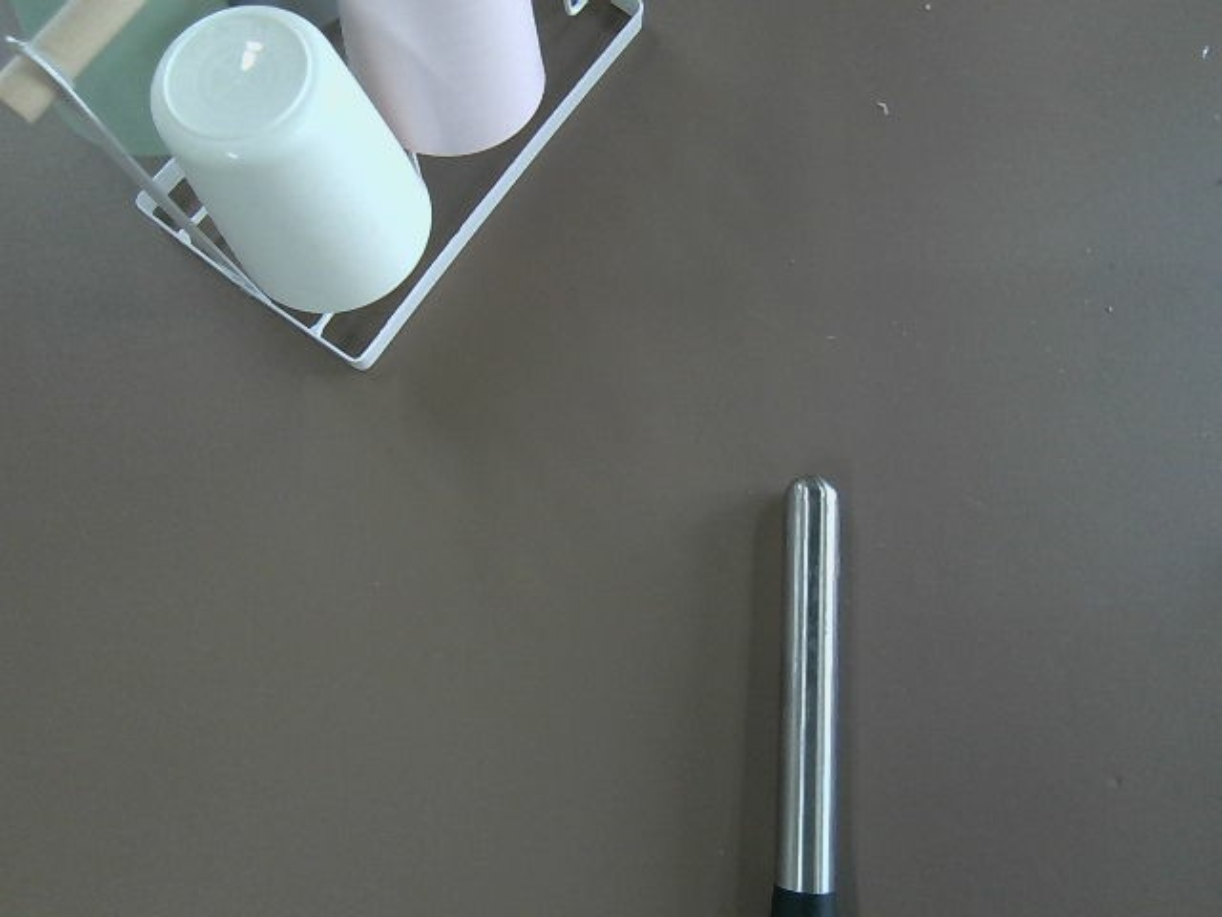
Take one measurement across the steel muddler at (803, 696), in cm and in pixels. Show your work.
Physical span ≈ 2.4 cm
Endpoints: (781, 696), (837, 698)
Span in pixels = sqrt((837 - 781)^2 + (698 - 696)^2) = 56 px
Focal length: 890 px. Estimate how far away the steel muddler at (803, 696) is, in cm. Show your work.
Distance from the camera = focal length * physical span / span in pixels = 890 * 2.4 / 56 = 38.1 cm
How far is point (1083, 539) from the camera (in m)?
0.413
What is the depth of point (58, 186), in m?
0.425
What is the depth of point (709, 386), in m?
0.419
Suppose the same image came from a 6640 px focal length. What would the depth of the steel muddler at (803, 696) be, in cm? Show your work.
Distance from the camera = focal length * physical span / span in pixels = 6640 * 2.4 / 56 = 284.6 cm
